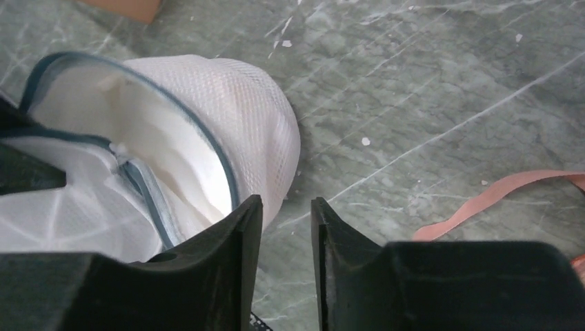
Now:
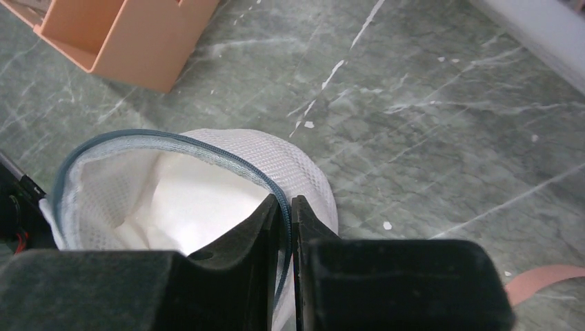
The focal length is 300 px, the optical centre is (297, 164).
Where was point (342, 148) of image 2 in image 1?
[320, 65]
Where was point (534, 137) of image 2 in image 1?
[519, 36]
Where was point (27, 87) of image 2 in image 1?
[22, 30]
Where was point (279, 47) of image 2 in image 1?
out of view
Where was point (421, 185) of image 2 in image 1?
[398, 98]
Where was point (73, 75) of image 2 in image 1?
[61, 13]
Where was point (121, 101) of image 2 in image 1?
[108, 36]
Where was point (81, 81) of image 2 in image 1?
[69, 18]
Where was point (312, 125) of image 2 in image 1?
[289, 44]
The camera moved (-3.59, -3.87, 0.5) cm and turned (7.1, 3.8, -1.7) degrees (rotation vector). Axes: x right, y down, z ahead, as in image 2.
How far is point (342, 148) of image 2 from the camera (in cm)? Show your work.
In image 1: (320, 65)
Lens distortion: small
Corrected for the turn = (320, 65) rotated by (-7.1, -3.8, 1.7) degrees = (302, 105)
Parallax in y = 105 − 148 = -43 px
Pixels from centre = 105 − 164 = -59 px
Depth = (focal length × move down − pixels from centre × move ahead) / parallax = (300 × (-3.87) − (-59) × 0.5) / (-43) = (-1161 − (-29.5)) / (-43) = -1131.5 / (-43) = 26.3 cm
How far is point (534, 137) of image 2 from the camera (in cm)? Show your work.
In image 1: (519, 36)
Lens distortion: small
Corrected for the turn = (519, 36) rotated by (-7.1, -3.8, 1.7) degrees = (484, 88)
Parallax in x = 484 − 534 = -50 px
Pixels from centre = 484 − 297 = 187 px
Depth = (focal length × move right − pixels from centre × move ahead) / parallax = (300 × (-3.59) − 187 × 0.5) / (-50) = (-1077 − 93.5) / (-50) = -1170.5 / (-50) = 23.4 cm
